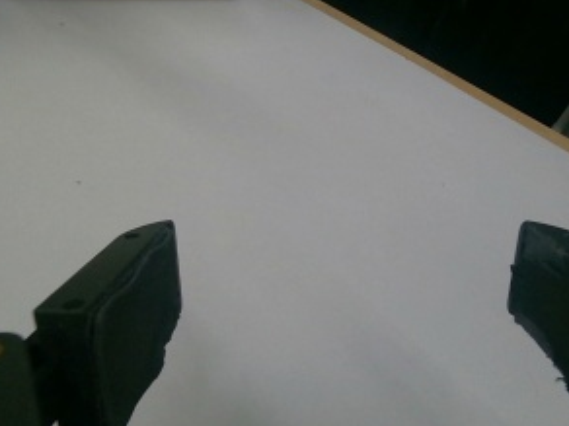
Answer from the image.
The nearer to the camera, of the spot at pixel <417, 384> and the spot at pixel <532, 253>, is the spot at pixel <532, 253>.
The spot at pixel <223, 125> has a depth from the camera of 265 millimetres.
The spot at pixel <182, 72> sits 305 millimetres from the camera.
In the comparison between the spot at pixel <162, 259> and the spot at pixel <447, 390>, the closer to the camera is the spot at pixel <162, 259>.
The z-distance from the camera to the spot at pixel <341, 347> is 166 millimetres.
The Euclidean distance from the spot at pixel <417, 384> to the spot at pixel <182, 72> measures 252 millimetres.
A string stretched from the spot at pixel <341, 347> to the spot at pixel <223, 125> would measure 158 millimetres.
